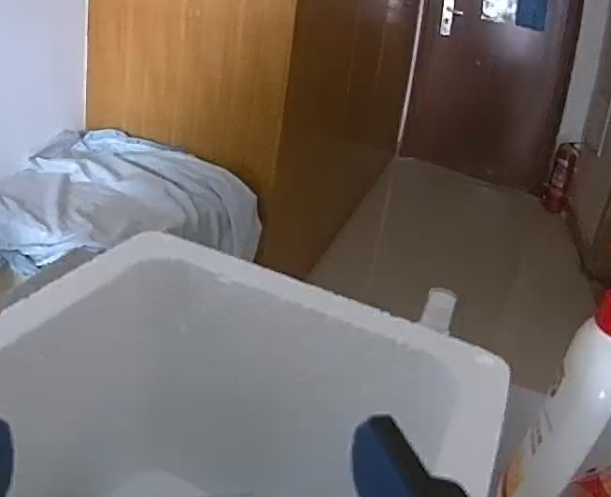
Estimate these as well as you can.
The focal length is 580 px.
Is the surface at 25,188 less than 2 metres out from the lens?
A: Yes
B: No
A

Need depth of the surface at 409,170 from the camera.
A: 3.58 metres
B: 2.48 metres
A

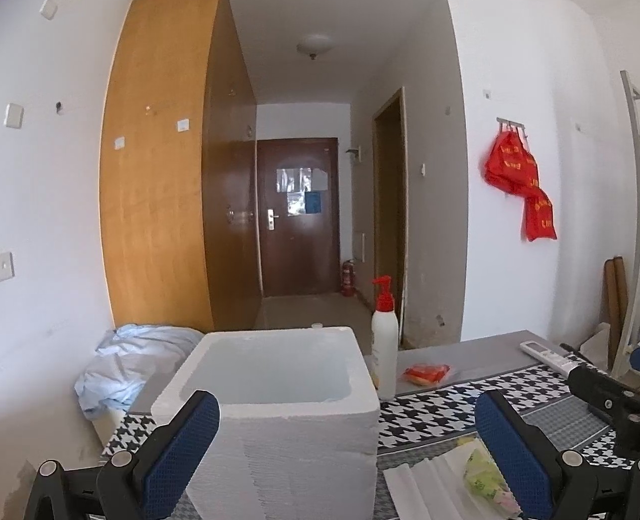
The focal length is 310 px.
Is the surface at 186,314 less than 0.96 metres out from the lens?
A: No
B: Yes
A

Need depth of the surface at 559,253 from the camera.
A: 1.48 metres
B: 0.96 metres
A

